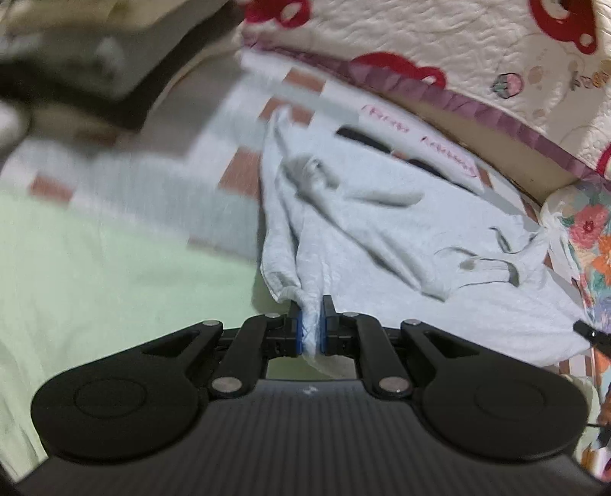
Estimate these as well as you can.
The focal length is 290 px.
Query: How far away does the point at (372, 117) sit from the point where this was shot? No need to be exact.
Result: 0.46 metres
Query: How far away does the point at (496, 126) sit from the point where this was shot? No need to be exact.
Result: 0.49 metres
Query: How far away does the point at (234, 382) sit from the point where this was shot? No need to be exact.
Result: 0.06 metres
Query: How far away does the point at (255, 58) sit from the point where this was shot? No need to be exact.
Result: 0.44 metres
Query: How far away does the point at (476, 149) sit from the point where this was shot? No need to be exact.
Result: 0.56 metres
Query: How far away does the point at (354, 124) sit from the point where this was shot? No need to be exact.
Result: 0.42 metres
